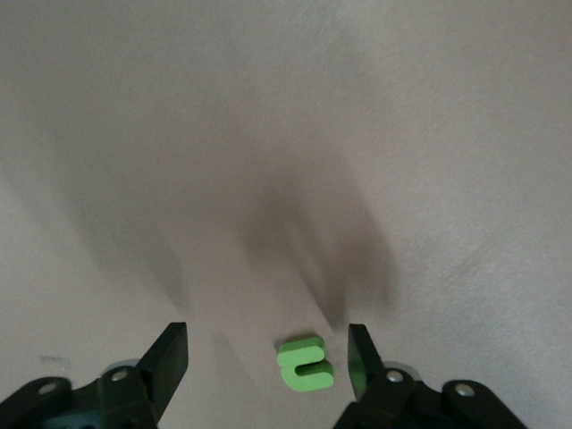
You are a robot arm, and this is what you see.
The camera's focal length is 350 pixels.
the small green lowercase letter axial distance ahead of gripper:
1 cm
in-plane offset from the gripper's centerline to the small green lowercase letter:
2 cm right / 1 cm down
